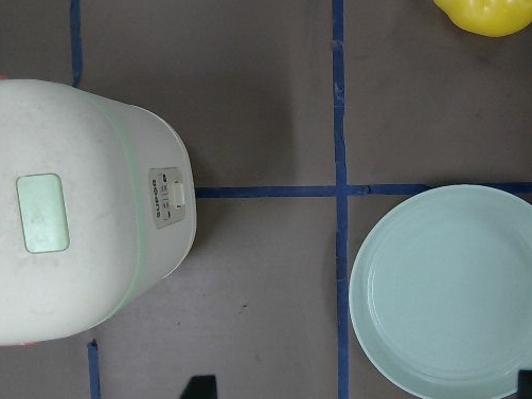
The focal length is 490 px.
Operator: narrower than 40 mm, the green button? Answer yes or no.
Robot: yes
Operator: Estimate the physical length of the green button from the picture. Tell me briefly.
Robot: around 44 mm
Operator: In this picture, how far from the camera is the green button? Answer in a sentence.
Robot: It's 281 mm away.
